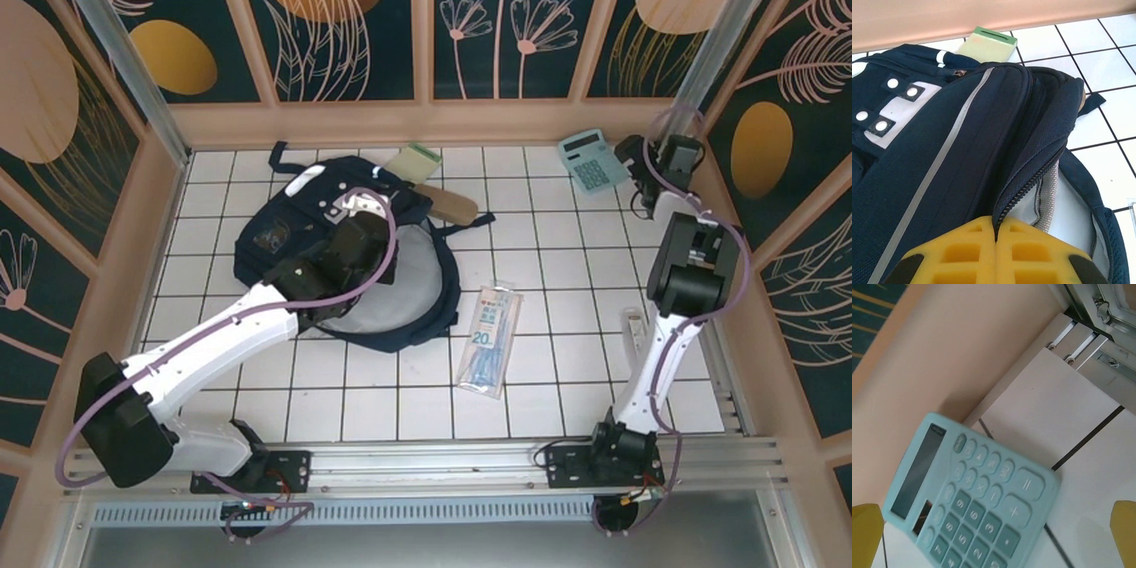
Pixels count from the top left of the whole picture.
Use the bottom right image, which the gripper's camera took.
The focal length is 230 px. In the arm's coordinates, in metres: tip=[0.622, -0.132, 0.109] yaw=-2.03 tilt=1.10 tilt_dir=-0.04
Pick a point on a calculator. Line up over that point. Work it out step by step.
Calculator: pixel (973, 503)
Where the gripper would land: (1079, 527)
Error right in the image ≈ -0.075 m
Error up in the image ≈ 0.022 m
Image right, in the arm's axes = (cos(yaw), sin(yaw)) = (cos(-2.03), sin(-2.03)) = (-0.443, -0.896)
Image up, in the arm's axes = (-sin(yaw), cos(yaw)) = (0.896, -0.443)
Move = error right * image right + error up * image up = -0.075 * (-0.443, -0.896) + 0.022 * (0.896, -0.443) = (0.053, 0.057) m
Goal = tip + move = (0.622, -0.132) + (0.053, 0.057) = (0.675, -0.075) m
Distance to move = sqrt(0.053^2 + 0.057^2) = 0.078 m
Lined up to begin with (within 0.02 m)? 0.078 >= 0.02, so no
